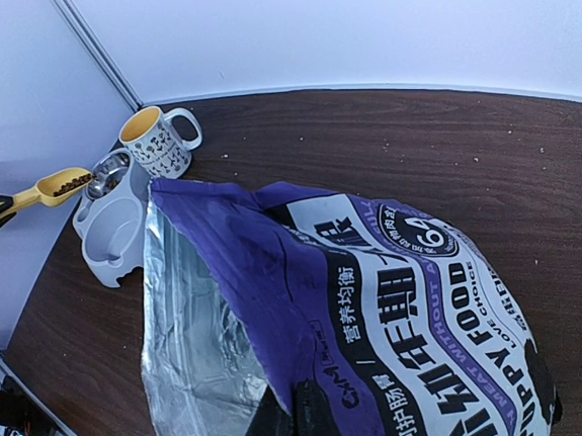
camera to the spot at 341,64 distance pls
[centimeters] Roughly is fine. ~59cm.
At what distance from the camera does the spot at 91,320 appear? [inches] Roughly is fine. ~19in.
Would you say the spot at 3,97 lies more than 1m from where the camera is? Nope.
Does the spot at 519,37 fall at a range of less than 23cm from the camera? Nope.
